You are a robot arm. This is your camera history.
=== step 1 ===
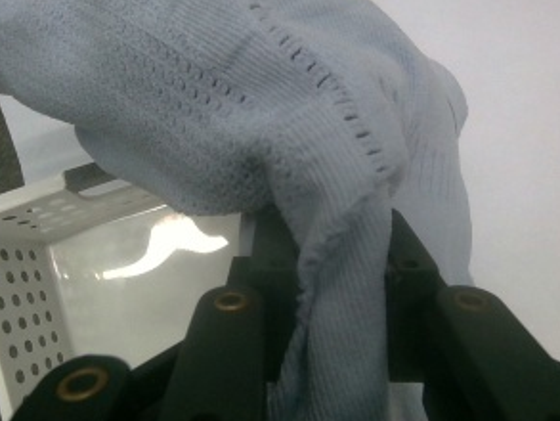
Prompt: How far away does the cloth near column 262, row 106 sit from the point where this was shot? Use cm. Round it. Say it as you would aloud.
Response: nine centimetres

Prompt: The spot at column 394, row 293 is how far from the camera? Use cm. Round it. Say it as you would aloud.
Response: eight centimetres

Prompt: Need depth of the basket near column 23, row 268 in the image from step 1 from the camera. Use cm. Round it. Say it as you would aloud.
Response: twenty-eight centimetres

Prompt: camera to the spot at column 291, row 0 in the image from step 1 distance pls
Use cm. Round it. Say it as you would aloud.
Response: ten centimetres

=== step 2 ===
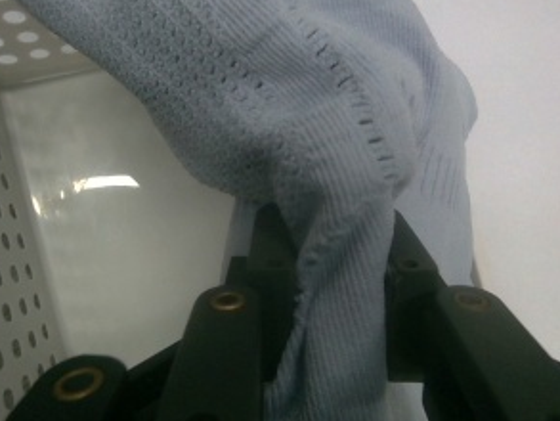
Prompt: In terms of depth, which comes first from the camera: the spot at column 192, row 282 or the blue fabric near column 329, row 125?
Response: the blue fabric near column 329, row 125

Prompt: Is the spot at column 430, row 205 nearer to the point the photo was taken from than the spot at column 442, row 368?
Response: nope

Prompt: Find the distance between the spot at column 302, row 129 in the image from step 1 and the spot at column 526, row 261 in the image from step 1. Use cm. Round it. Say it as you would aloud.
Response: thirty-five centimetres

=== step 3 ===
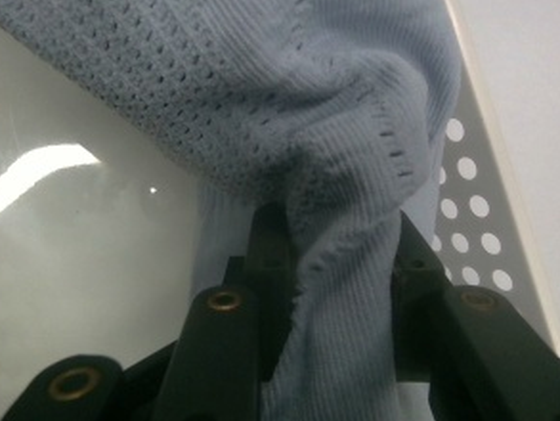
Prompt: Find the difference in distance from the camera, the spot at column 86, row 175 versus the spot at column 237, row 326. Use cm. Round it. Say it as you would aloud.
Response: eleven centimetres

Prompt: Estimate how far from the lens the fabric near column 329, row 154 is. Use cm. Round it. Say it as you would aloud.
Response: eight centimetres

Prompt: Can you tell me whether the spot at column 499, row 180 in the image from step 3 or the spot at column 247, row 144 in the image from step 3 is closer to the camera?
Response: the spot at column 247, row 144 in the image from step 3

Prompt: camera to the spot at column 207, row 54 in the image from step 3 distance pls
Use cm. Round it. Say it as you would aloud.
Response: nine centimetres

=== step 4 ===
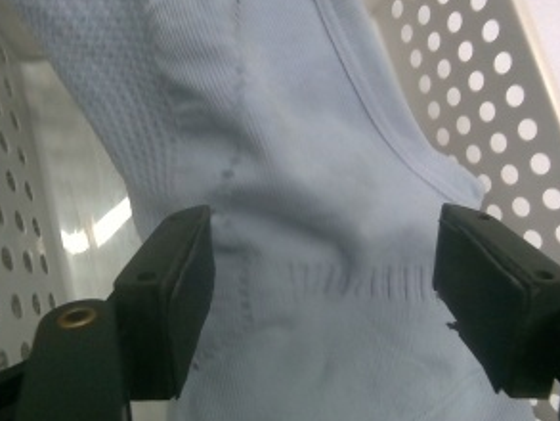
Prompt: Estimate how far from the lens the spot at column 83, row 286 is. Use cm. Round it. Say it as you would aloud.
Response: eighteen centimetres

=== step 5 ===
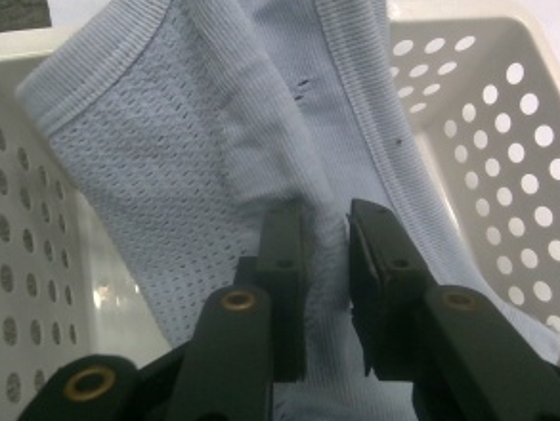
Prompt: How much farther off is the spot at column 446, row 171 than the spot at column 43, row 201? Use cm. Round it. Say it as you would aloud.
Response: seven centimetres

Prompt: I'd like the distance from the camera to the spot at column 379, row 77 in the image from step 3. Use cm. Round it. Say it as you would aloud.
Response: nine centimetres

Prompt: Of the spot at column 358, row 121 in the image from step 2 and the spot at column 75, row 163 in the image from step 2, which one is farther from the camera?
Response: the spot at column 75, row 163 in the image from step 2

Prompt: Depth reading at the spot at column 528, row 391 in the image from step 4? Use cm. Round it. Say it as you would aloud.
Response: seven centimetres

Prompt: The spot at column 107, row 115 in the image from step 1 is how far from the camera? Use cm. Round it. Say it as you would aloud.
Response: nine centimetres

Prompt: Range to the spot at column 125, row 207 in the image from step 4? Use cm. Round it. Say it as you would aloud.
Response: nineteen centimetres

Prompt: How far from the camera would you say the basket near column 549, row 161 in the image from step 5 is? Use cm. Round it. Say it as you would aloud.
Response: seventeen centimetres

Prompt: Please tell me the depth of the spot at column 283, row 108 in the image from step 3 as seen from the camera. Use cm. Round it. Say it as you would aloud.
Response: nine centimetres

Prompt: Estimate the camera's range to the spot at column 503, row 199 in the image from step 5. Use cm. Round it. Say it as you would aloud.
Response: nineteen centimetres

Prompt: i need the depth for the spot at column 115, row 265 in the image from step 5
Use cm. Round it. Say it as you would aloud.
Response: nineteen centimetres

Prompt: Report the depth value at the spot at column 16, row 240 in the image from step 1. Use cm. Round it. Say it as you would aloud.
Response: twenty-eight centimetres

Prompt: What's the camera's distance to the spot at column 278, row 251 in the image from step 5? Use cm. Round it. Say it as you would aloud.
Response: eight centimetres

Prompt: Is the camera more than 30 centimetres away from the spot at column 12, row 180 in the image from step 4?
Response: nope

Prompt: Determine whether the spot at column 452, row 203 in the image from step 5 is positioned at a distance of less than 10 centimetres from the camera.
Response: nope

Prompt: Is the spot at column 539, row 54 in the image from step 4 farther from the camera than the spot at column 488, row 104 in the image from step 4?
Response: nope

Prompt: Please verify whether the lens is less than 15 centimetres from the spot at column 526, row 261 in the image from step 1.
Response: nope

